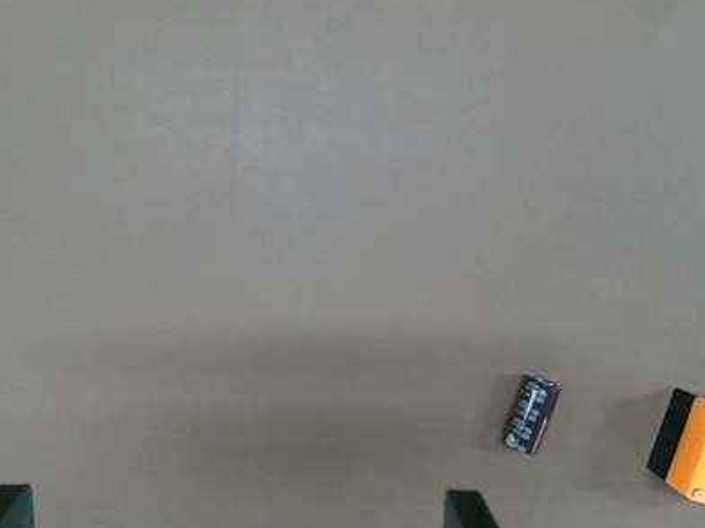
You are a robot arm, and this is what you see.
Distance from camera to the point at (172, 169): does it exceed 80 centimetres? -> nope
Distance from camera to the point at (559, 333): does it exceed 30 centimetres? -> yep
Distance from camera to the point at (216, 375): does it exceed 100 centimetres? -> nope
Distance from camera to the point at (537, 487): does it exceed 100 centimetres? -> nope
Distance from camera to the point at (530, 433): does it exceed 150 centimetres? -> nope
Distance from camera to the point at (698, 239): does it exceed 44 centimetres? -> yep
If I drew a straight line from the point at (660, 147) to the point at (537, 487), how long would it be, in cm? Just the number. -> 31.2
